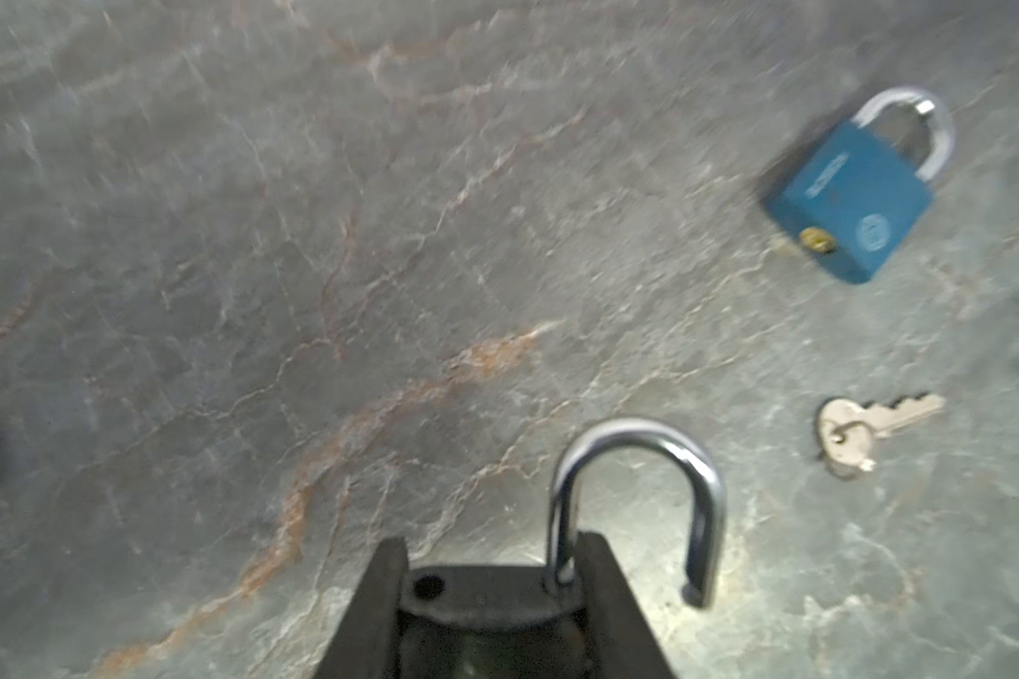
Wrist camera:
open gripper how much for the blue padlock? Give it in centimeters.
3.6 centimeters
what depth is the small key near (850, 424) at
Give it in centimeters.
15.1 centimeters
How long is the blue padlock from one end to the other? Give it in centimeters.
6.6 centimeters
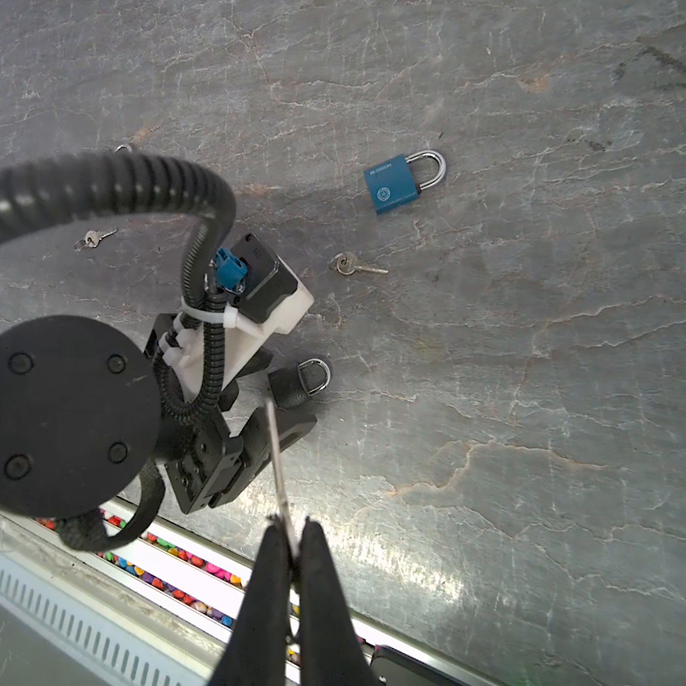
what depth is the blue padlock near (391, 181) at
Give it in centimeters.
31.9 centimeters
